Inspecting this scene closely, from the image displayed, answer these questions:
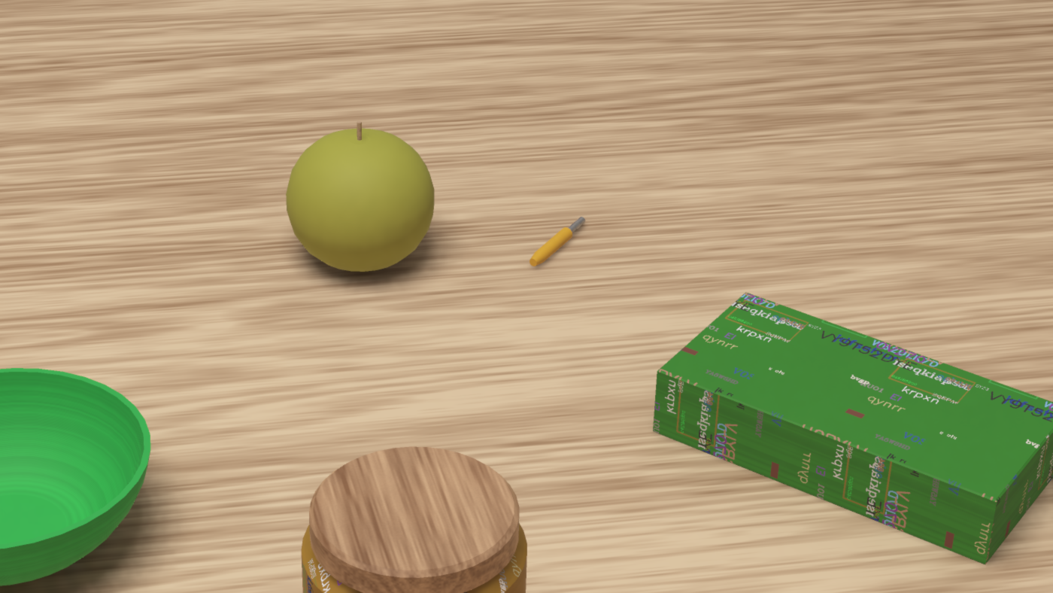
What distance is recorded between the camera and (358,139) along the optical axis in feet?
3.709

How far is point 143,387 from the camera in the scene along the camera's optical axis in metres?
1.062

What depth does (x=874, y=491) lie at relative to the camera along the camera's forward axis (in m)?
0.978

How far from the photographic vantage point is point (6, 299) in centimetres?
112.6

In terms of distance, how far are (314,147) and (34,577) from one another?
0.314 metres

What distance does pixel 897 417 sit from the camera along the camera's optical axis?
39.08 inches

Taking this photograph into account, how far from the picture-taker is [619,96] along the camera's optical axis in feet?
4.404

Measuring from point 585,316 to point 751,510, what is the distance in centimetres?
17.8

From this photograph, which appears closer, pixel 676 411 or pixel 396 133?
pixel 676 411

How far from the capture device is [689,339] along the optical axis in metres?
1.111

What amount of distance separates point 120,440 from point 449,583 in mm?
239

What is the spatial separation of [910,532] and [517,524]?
0.778 ft

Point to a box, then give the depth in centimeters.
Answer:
(860,424), 98.7 centimeters

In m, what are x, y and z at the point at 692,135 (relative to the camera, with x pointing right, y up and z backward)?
(0.101, 0.098, -1.302)

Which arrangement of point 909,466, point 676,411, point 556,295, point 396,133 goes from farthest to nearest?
point 396,133
point 556,295
point 676,411
point 909,466

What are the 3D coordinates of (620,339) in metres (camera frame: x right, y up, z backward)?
(0.048, -0.022, -1.109)

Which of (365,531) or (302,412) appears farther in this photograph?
(302,412)

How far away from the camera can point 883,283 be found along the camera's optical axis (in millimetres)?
1163
